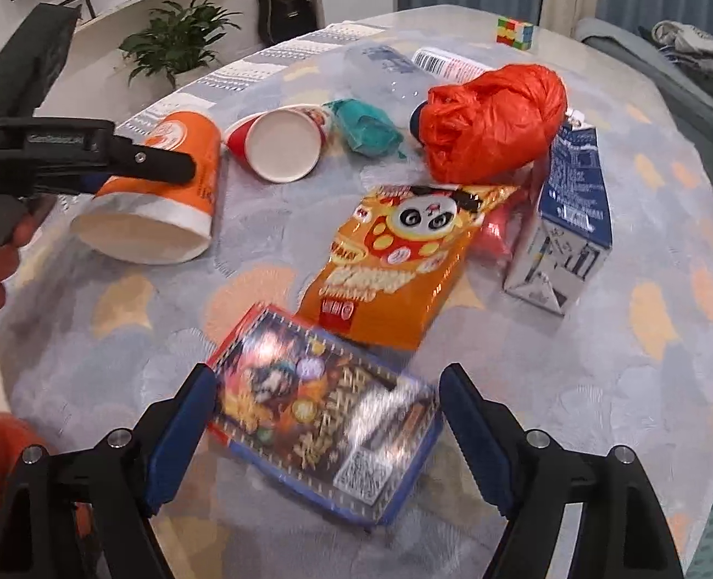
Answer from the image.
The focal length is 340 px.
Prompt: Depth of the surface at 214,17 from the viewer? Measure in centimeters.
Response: 100.4 cm

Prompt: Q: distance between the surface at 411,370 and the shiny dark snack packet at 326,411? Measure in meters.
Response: 0.042 m

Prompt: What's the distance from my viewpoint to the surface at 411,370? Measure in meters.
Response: 0.140 m

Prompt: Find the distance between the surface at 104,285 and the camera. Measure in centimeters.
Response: 17.3 cm

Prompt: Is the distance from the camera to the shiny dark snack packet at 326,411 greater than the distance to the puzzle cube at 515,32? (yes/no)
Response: no

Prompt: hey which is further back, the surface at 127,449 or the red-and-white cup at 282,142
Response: the red-and-white cup at 282,142

